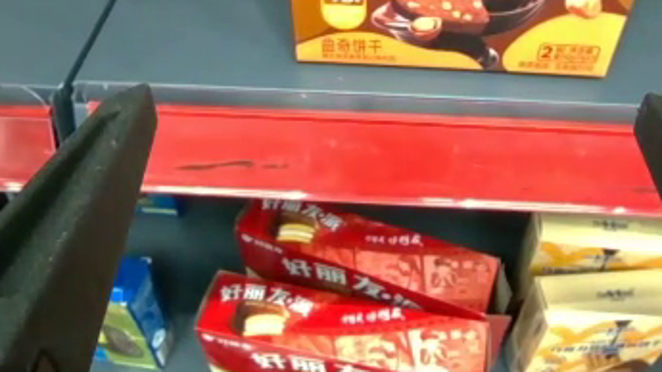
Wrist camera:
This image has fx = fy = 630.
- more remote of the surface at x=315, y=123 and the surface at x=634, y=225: The surface at x=634, y=225
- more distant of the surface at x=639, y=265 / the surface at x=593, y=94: The surface at x=639, y=265
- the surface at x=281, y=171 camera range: 29 cm
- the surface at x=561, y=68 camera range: 28 cm
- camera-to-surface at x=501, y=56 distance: 28 cm
